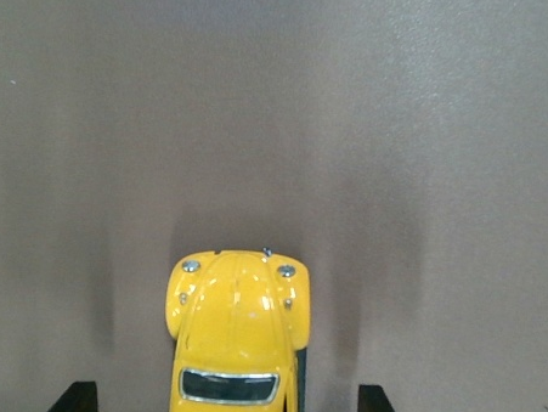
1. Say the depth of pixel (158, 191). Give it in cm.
16.5
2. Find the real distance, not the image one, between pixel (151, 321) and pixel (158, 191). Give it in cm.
4.7
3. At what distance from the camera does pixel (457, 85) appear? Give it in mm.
158
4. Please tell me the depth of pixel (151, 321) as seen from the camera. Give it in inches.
6.6
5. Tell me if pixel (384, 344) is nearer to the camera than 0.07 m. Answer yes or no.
no
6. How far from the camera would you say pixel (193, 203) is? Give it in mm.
165
